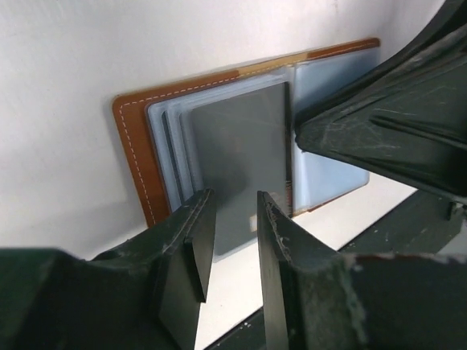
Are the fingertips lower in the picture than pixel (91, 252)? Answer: no
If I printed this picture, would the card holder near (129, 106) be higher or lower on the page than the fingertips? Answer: higher
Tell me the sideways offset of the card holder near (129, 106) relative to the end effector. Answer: left: 4.1cm
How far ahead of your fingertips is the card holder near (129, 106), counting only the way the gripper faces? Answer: 1.2cm
